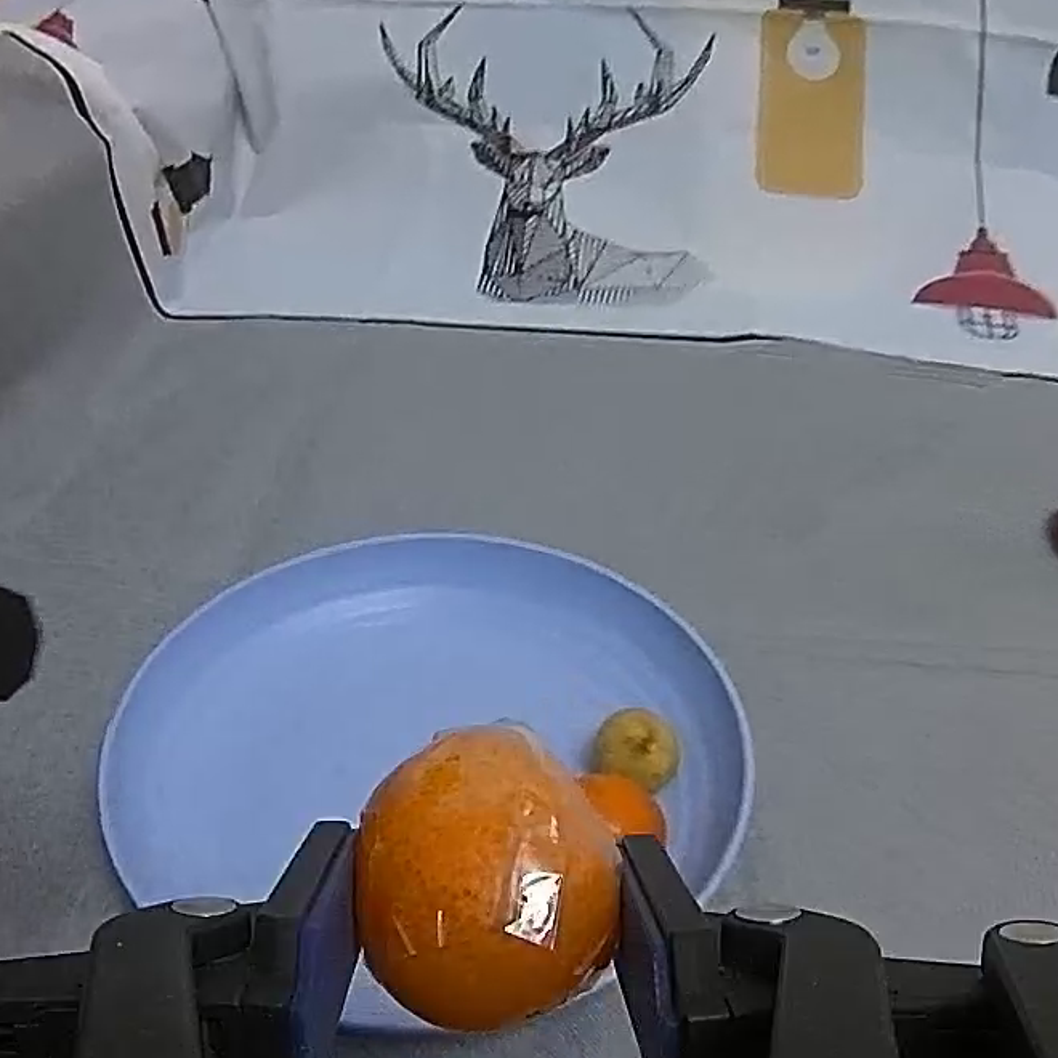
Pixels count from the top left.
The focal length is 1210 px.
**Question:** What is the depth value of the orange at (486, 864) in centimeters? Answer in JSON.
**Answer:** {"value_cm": 12.3}

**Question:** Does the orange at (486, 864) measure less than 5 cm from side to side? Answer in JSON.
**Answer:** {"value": true}

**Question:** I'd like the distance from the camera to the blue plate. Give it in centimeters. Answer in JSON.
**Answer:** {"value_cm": 38.9}

